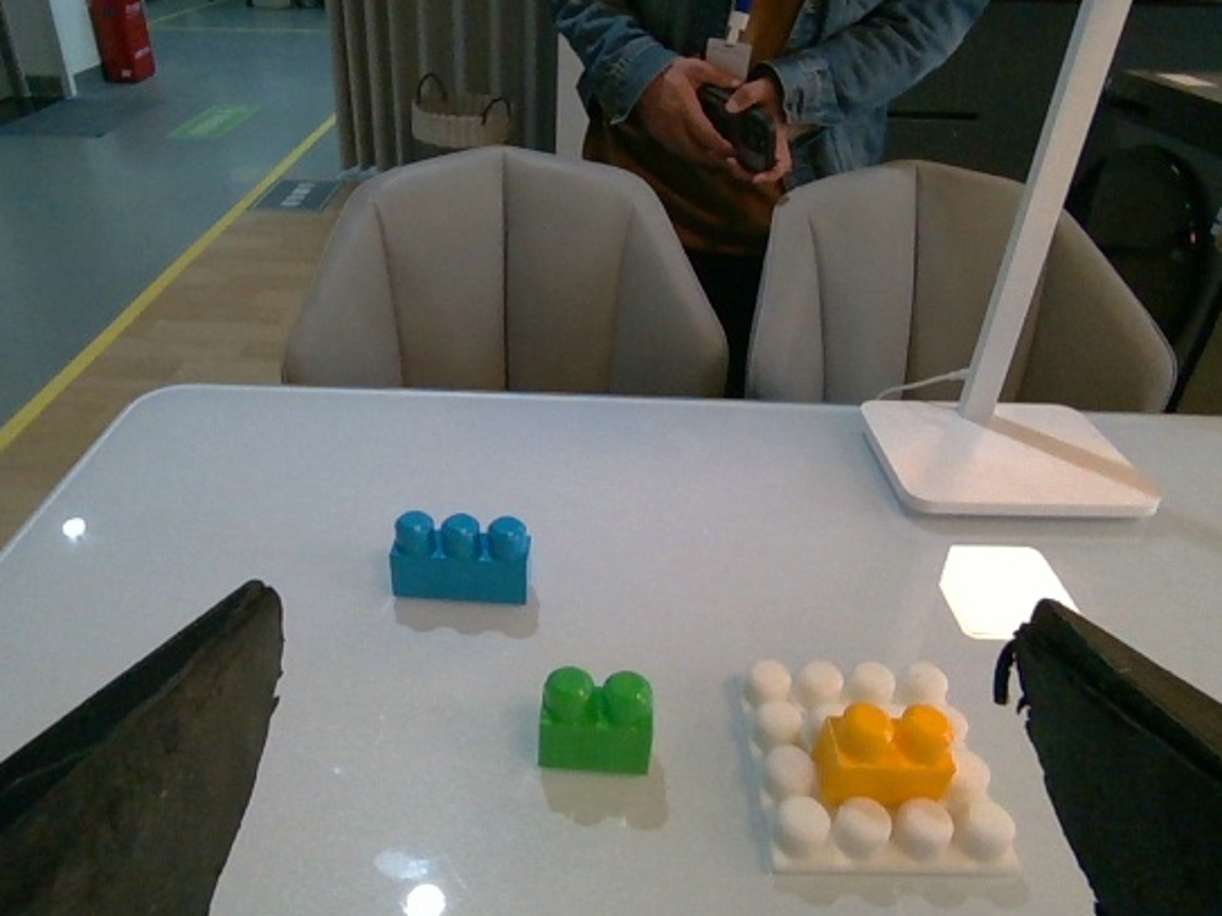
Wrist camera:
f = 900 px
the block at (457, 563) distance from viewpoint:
615 millimetres
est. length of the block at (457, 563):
95 millimetres
